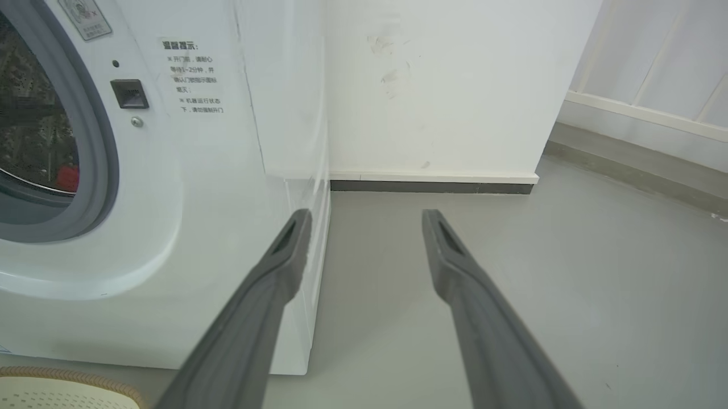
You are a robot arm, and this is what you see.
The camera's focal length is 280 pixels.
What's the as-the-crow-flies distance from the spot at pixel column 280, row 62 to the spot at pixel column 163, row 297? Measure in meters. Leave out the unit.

0.314

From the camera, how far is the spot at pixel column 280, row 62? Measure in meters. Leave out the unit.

0.279

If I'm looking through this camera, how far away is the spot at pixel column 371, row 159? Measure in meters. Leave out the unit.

0.897

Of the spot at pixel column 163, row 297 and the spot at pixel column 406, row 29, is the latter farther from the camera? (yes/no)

yes

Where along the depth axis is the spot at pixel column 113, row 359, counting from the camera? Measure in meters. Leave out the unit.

0.452

